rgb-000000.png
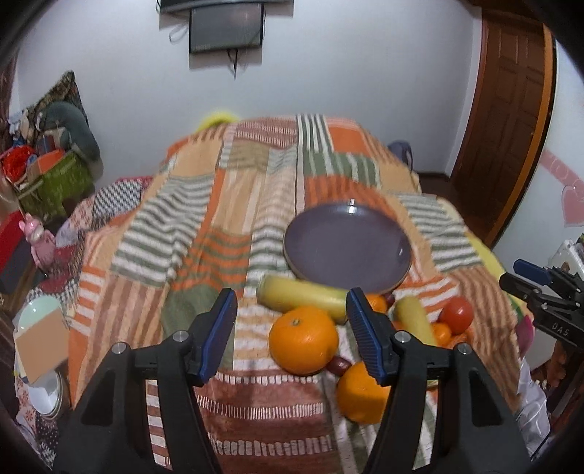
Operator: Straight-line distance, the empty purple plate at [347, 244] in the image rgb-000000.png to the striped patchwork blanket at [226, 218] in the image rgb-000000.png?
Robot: 0.200 m
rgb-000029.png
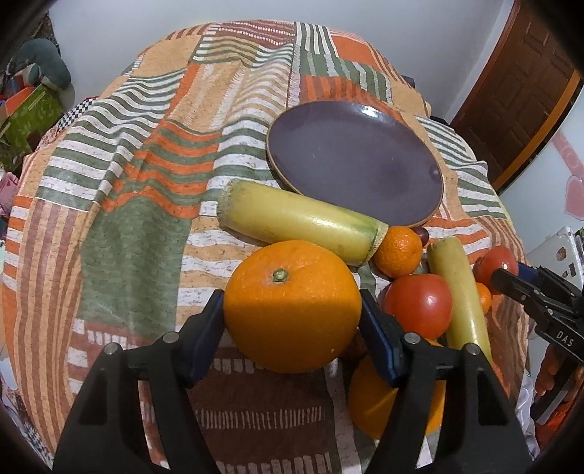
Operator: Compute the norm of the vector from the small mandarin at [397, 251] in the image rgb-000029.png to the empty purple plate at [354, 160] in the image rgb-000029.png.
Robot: 0.119 m
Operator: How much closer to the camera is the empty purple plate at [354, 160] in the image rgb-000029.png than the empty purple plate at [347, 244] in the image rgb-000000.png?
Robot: 0.118 m
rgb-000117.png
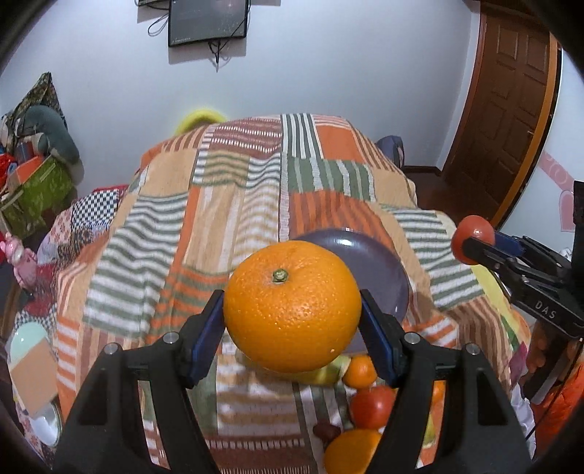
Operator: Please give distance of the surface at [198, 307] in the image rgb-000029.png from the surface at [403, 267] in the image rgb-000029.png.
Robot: 0.136 m
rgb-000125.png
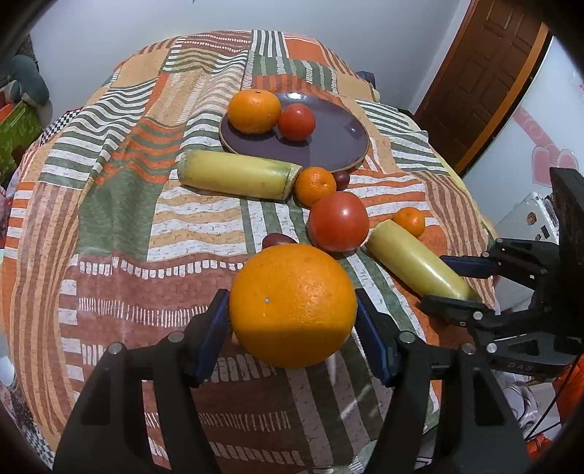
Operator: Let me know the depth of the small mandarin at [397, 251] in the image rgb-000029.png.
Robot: 0.137 m
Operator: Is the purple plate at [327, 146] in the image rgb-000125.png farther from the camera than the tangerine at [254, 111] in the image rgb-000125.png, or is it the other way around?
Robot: the purple plate
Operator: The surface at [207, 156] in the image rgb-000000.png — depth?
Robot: 0.488 m
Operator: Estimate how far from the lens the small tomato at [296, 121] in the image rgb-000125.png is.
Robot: 0.237 m
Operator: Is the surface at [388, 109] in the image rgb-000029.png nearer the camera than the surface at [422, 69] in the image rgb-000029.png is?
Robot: yes
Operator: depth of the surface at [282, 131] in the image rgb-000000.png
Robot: 0.601 m
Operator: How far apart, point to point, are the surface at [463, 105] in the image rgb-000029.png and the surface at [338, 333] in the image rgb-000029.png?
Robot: 2.336 m
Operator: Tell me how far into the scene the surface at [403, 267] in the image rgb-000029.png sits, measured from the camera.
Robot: 0.138 m
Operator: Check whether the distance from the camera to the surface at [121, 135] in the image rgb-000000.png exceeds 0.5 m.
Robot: yes
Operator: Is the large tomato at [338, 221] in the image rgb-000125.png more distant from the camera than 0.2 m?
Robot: no
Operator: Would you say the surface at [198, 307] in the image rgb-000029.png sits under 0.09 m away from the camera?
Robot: no
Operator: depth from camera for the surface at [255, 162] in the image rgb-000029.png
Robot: 0.194 m
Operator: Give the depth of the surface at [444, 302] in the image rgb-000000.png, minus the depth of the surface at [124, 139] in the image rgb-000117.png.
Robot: -0.706 m
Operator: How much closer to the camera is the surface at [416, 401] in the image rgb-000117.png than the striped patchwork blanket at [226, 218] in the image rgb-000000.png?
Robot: 0.322 m
